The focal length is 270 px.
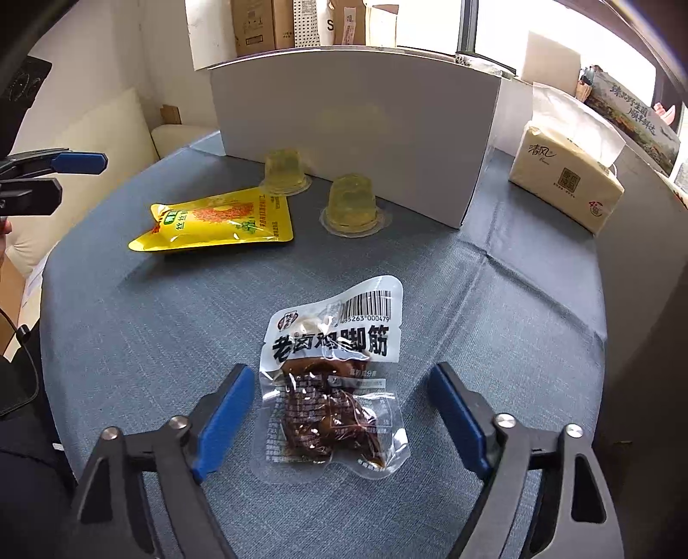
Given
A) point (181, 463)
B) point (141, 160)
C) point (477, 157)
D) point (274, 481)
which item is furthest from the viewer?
point (141, 160)

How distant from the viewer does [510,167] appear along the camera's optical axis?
0.27 meters

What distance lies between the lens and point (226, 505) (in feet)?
0.27

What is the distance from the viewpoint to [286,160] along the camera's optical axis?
0.20 metres

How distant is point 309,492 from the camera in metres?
0.09

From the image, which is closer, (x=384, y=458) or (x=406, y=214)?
(x=384, y=458)

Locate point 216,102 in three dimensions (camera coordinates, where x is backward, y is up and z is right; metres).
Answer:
(-0.213, 0.220, -0.138)

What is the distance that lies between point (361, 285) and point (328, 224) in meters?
0.08

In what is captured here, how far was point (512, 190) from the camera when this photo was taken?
0.23m

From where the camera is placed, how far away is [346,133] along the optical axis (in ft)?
0.57

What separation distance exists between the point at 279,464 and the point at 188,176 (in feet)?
1.00

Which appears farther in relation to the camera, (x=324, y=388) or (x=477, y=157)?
(x=477, y=157)

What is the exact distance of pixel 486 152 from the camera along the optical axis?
0.14m

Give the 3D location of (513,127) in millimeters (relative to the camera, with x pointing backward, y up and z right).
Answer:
(-271, 259, 264)

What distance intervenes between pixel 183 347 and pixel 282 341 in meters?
0.06

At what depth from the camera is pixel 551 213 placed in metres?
0.21

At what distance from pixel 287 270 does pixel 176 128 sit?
115.3 centimetres
